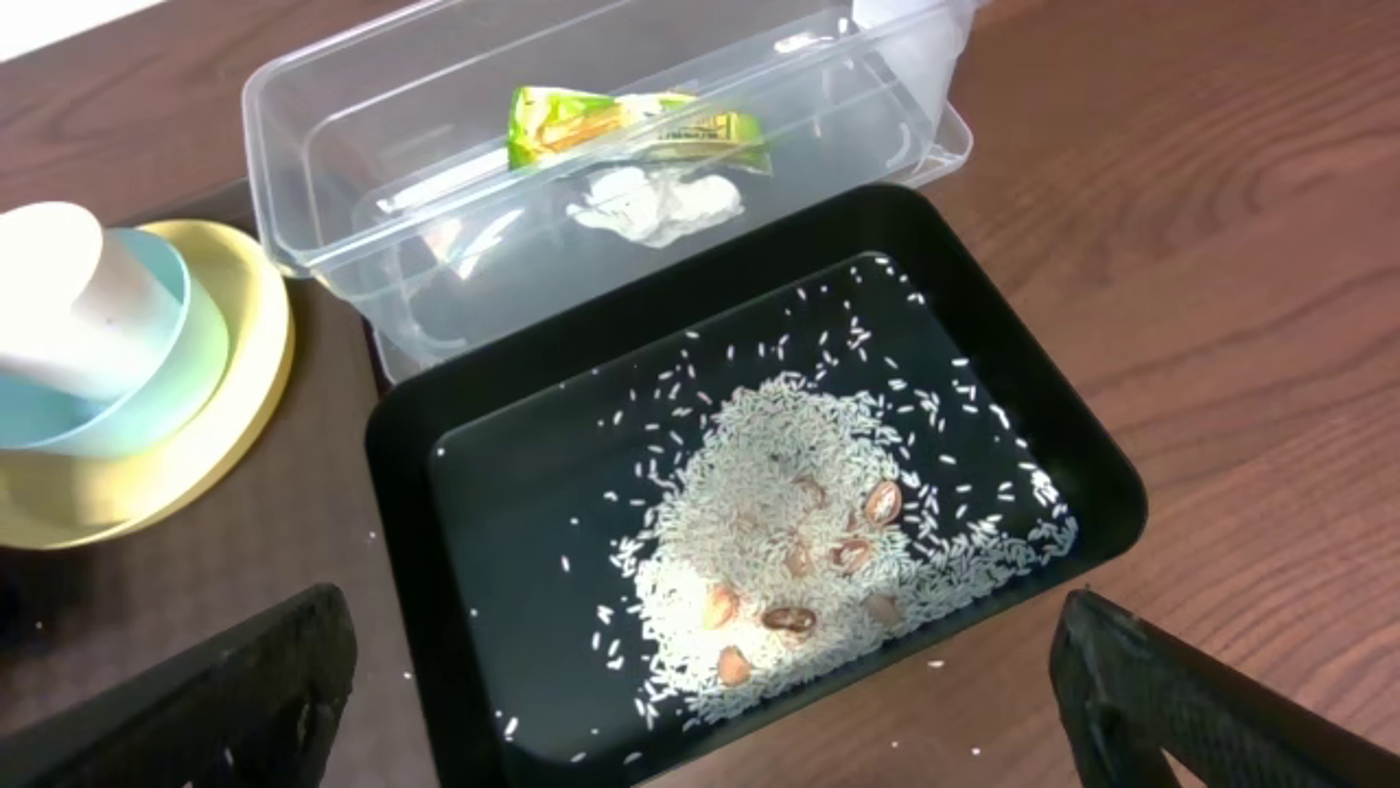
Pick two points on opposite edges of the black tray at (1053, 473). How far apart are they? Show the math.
Physical span ≈ 27.2 cm
Opposite edges: (407, 639), (1035, 339)
Span in pixels = √((1035 − 407)² + (639 − 339)²) = 696 px
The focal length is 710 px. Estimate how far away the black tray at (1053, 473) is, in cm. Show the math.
Distance from the camera = focal length × physical span ÷ span in pixels = 710 × 27.2 ÷ 696 = 27.7 cm
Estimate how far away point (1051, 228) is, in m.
0.34
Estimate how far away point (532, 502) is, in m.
0.32
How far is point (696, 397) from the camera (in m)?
0.33
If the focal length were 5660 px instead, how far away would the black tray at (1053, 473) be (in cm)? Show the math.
Distance from the camera = focal length × physical span ÷ span in pixels = 5660 × 27.2 ÷ 696 = 221.2 cm
